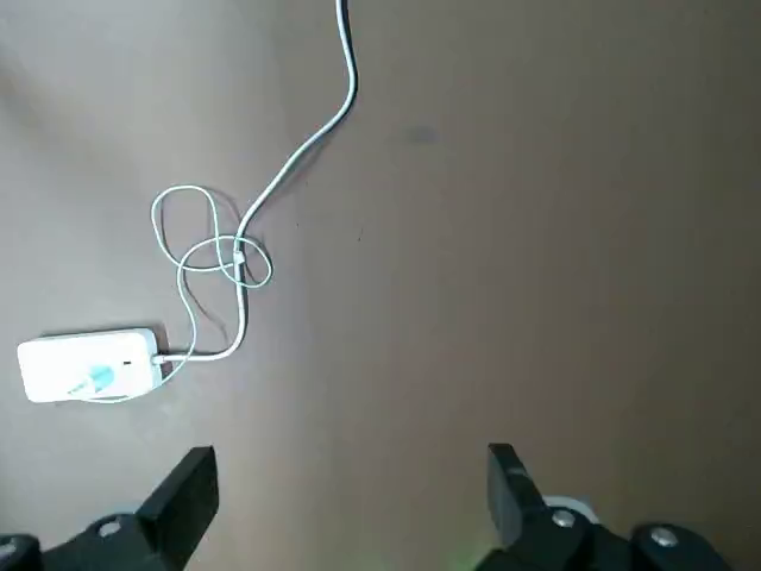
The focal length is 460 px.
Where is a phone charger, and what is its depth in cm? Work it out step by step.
Location: (107, 365)
Edge pixels: (22, 373), (152, 360)
Span in pixels = sqrt((152 - 22)^2 + (373 - 360)^2) = 131 px
True span ≈ 18.6 cm
Depth = focal length * true span / span in pixels = 460 * 18.6 / 131 = 65.3 cm
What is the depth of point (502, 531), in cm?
12.0
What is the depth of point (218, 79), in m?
0.60
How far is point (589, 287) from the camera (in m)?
0.62
